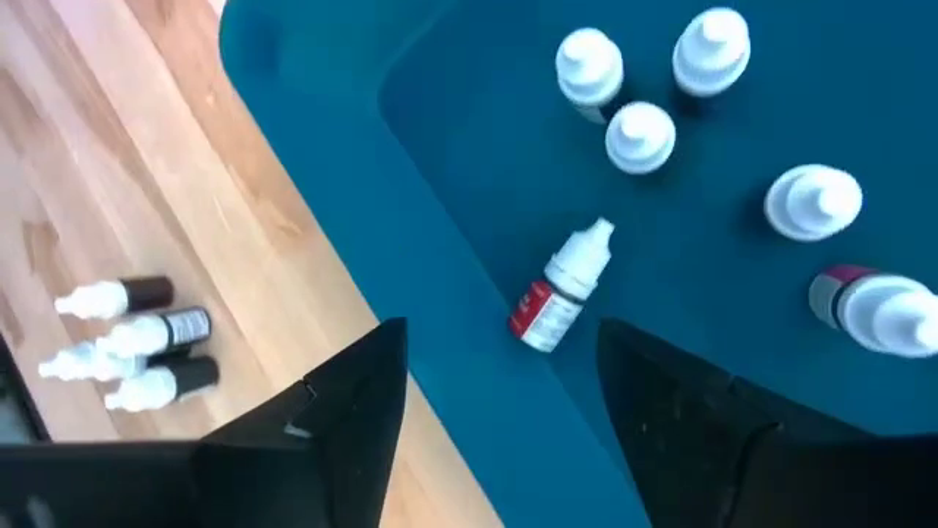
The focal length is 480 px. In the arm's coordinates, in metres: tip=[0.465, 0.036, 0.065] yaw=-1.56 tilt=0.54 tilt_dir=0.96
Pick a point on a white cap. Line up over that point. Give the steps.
White cap: pixel (714, 46)
Spot straight below the gripper: (564, 314)
Offset right in the image: about 0.041 m
Offset up in the image: about 0.074 m
Image right, in the arm's axes = (cos(yaw), sin(yaw)) = (cos(-1.56), sin(-1.56)) = (0.011, -1.000)
Image up, in the arm's axes = (-sin(yaw), cos(yaw)) = (1.000, 0.011)
Move = offset right * image right + offset up * image up = 0.041 * (0.011, -1.000) + 0.074 * (1.000, 0.011) = (0.074, -0.040) m
New position = tip + move = (0.465, 0.036) + (0.074, -0.040) = (0.539, -0.004) m
Distance to move = sqrt(0.074^2 + (-0.040)^2) = 0.084 m
Lined up before moving (within 0.02 m)? 0.084 >= 0.02, so no
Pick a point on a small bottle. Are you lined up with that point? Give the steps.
Small bottle: pixel (106, 299)
Spot straight below the gripper: (564, 314)
Offset right in the image: about -0.209 m
Offset up in the image: about -0.007 m (measured parallel to the ground, though from here the point appears above the landing spot)
Image right, in the arm's axes = (cos(yaw), sin(yaw)) = (cos(-1.56), sin(-1.56)) = (0.011, -1.000)
Image up, in the arm's axes = (-sin(yaw), cos(yaw)) = (1.000, 0.011)
Move = offset right * image right + offset up * image up = -0.209 * (0.011, -1.000) + (-0.007) * (1.000, 0.011) = (-0.009, 0.209) m
New position = tip + move = (0.465, 0.036) + (-0.009, 0.209) = (0.456, 0.245) m
Distance to move = sqrt((-0.009)^2 + 0.209^2) = 0.209 m
Lined up (within 0.02 m)? 0.209 >= 0.02, so no
